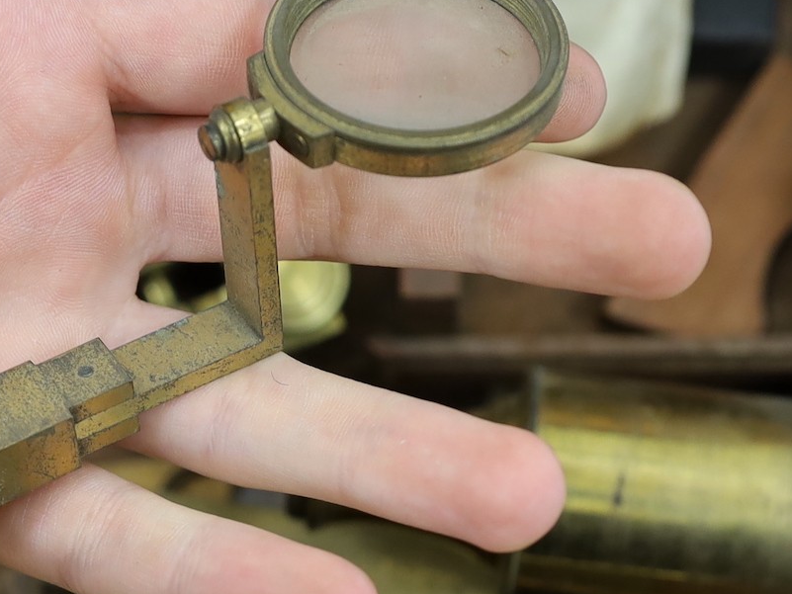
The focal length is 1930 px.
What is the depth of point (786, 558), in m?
0.34
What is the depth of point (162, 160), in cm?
33.8
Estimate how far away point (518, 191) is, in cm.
31.3
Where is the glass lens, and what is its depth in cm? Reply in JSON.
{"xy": [415, 55], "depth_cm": 30.5}
